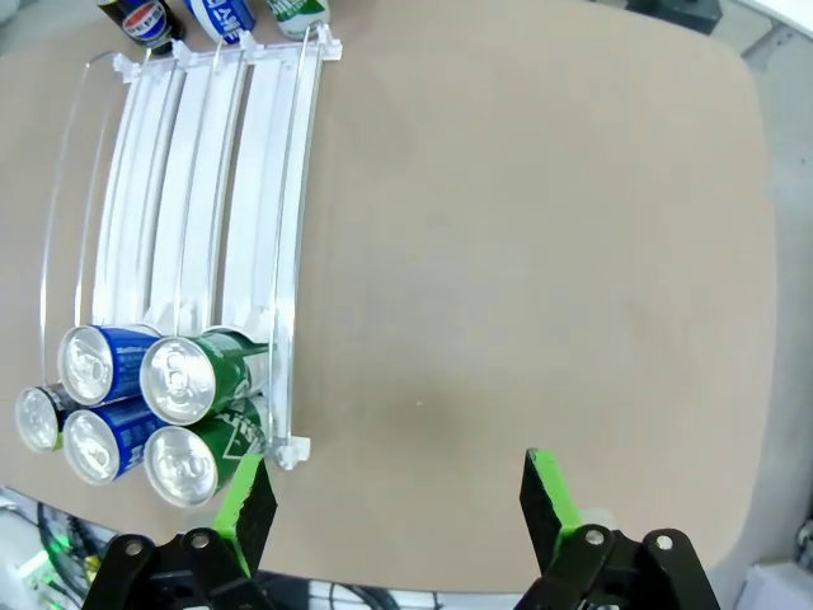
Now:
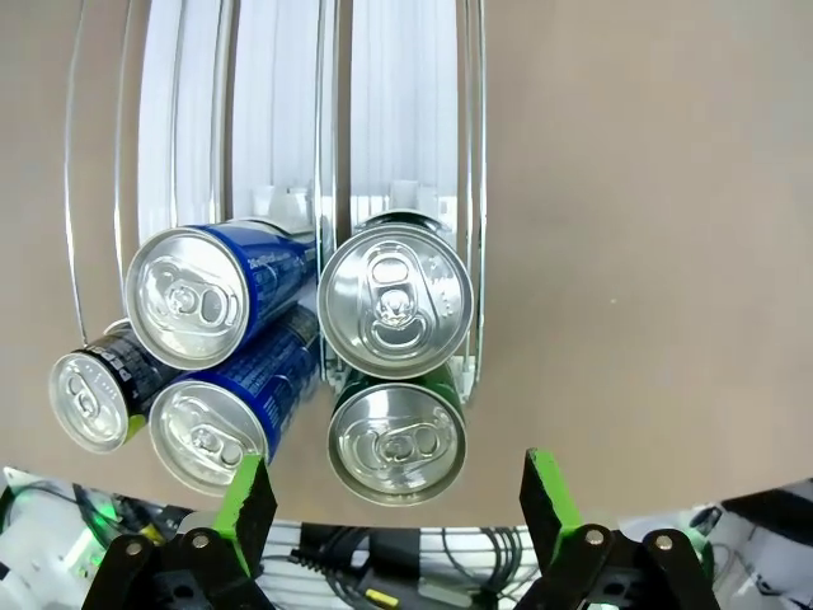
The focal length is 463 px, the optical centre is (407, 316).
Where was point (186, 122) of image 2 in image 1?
[128, 248]
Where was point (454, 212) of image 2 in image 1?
[291, 329]
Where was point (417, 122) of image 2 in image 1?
[270, 262]
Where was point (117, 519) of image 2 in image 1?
[69, 546]
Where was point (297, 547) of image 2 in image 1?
hidden
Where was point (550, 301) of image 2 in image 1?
[365, 400]
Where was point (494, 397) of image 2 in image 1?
[323, 470]
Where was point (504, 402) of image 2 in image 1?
[332, 475]
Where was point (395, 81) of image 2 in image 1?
[259, 232]
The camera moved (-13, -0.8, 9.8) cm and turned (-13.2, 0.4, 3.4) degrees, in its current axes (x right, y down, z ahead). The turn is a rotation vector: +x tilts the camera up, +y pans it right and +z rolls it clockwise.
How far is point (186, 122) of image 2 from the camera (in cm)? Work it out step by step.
In image 1: (128, 248)
Lens distortion: too large to triangulate
Estimated depth ~ 26.2 cm
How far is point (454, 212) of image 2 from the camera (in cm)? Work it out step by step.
In image 1: (291, 329)
Lens distortion: small
With the camera's turn undone = (291, 329) rotated by (13.2, -0.4, -3.4) degrees = (283, 228)
Parallax in x = 283 - 454 = -171 px
Pixels from centre = 283 - 407 = -124 px
Depth = (focal length * move right - pixels from centre * move ahead) / parallax = (463 * (-13) - (-124) * 9.8) / (-171) = (-6019 - (-1215.2)) / (-171) = -4803.8 / (-171) = 28.1 cm
